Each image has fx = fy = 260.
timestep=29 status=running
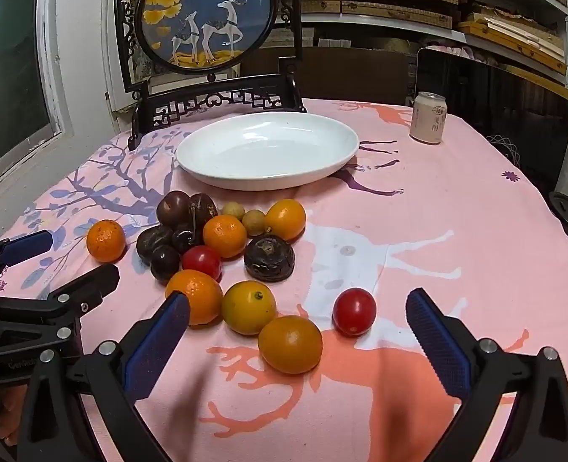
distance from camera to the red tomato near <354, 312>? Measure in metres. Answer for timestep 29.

0.152 metres

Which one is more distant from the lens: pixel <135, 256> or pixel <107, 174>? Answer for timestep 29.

Pixel <107, 174>

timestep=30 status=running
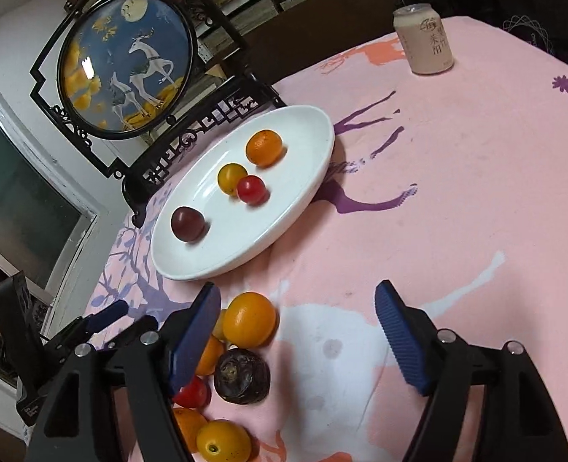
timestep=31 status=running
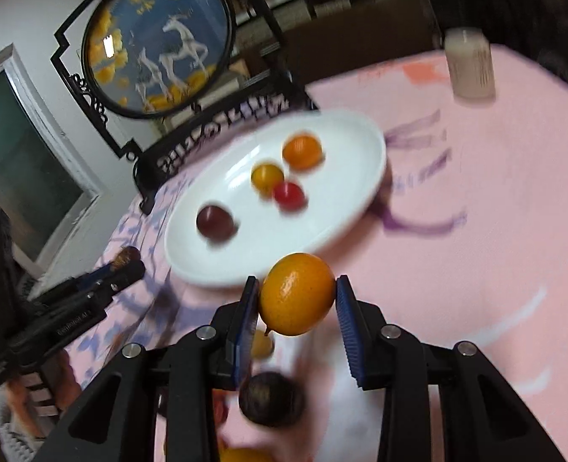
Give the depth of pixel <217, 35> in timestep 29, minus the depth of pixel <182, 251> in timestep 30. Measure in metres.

0.125 metres

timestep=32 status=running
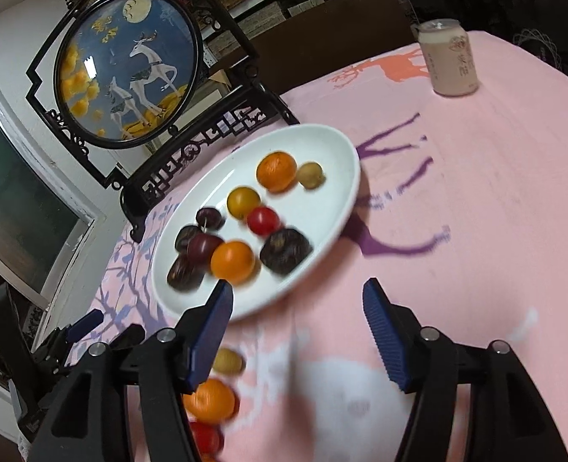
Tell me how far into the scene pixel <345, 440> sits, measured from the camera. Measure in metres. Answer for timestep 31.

0.108 metres

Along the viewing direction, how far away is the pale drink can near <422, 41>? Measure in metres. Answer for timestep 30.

0.213 metres

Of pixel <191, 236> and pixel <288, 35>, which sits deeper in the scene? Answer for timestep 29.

Pixel <288, 35>

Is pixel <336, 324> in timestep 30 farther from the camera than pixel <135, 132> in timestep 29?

No

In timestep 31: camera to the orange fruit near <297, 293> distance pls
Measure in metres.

0.111 metres

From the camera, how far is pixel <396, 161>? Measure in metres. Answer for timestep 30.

0.202 metres

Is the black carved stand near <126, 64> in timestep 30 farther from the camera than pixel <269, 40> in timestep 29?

No

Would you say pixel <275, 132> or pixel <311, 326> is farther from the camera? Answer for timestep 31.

Pixel <275, 132>

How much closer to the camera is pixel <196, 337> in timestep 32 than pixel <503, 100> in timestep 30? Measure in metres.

0.079 metres

